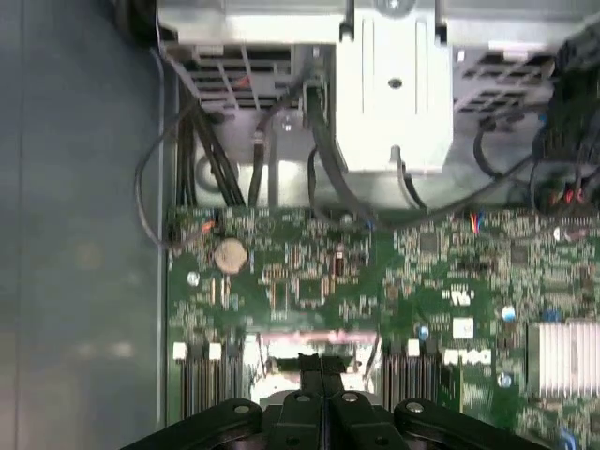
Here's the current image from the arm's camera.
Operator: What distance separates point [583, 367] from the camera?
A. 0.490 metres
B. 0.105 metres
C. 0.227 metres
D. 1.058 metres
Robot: C.
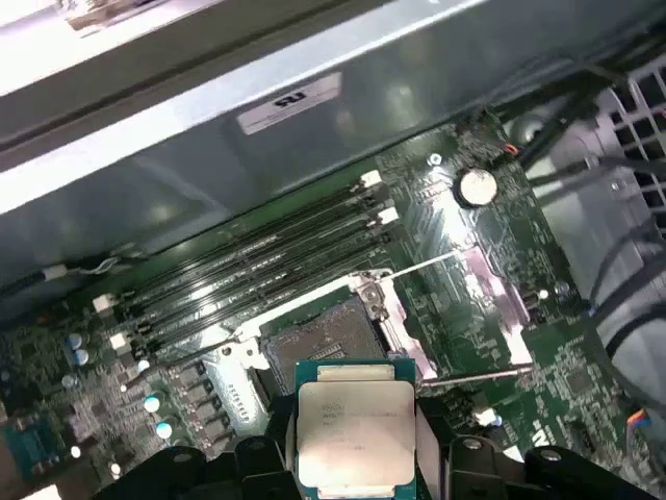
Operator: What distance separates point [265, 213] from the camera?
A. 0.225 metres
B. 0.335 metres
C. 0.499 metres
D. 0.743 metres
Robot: A.
